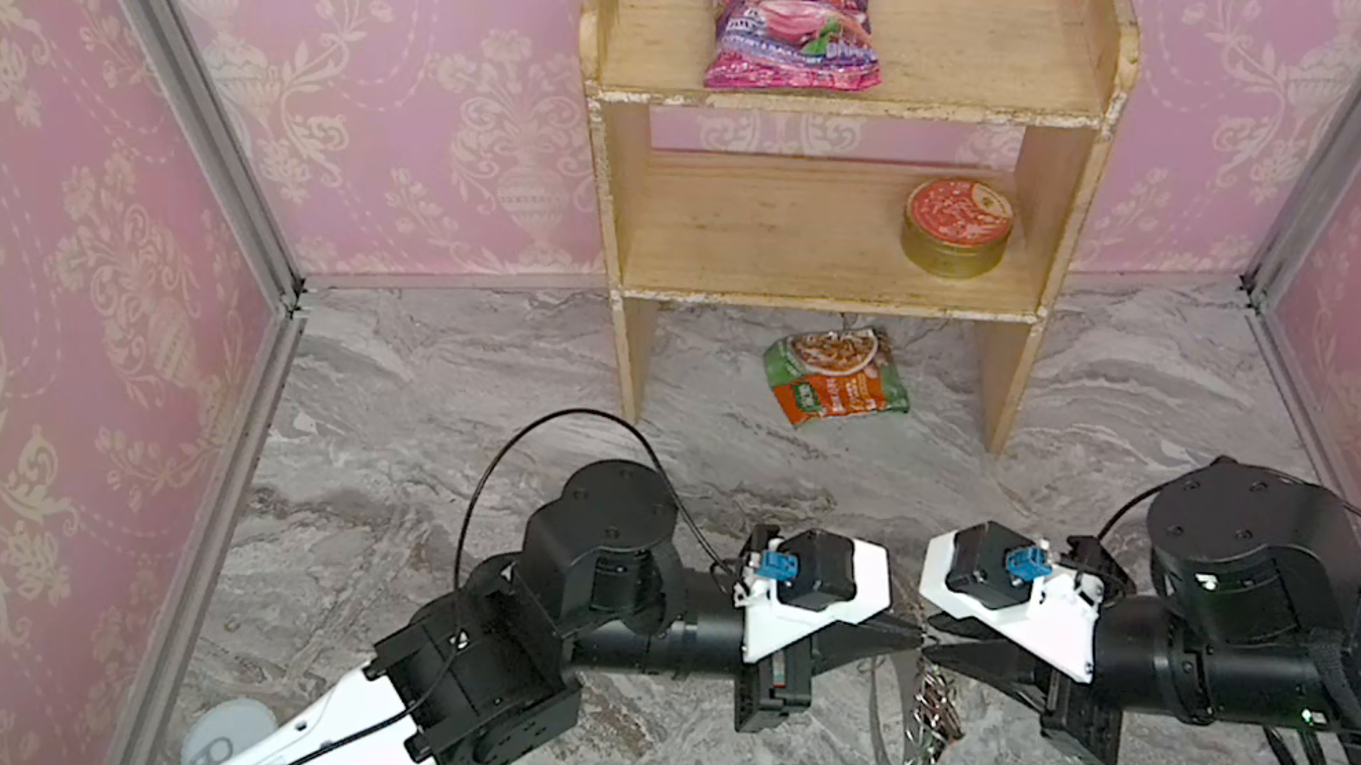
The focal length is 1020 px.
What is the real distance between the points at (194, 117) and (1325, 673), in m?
1.083
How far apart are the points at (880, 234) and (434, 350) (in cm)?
53.0
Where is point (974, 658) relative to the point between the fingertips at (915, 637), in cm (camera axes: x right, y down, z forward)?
2.2, -0.2, -4.9
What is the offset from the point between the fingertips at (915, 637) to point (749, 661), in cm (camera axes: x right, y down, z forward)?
-9.6, 0.2, -4.2
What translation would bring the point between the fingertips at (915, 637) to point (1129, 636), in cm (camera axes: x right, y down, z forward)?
8.1, -2.6, -9.9
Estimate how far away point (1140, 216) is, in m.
1.204
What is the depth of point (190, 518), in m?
1.079
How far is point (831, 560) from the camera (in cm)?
47.4
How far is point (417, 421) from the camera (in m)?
1.104
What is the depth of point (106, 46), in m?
0.939
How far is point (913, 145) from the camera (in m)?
1.128
